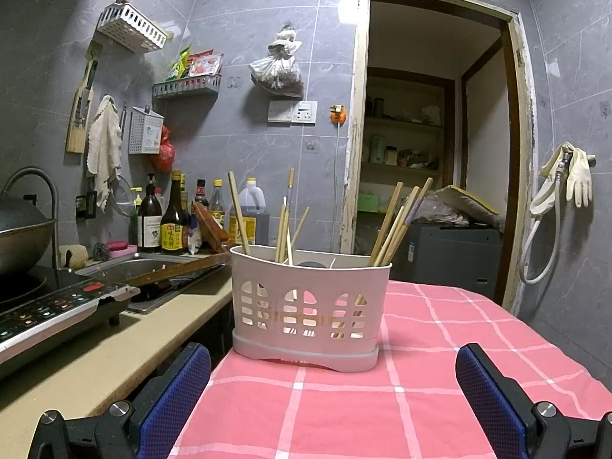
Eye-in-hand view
<question>Where would the white towel near <105, 133> land, top or bottom, once the image is given a quarter-turn clockwise?</question>
<answer>Top.</answer>
<question>If the robot turned its wrist camera as little as possible so that the white towel near <105, 133> ended up dead centre, would it turn right or left?</question>
<answer>Left.</answer>
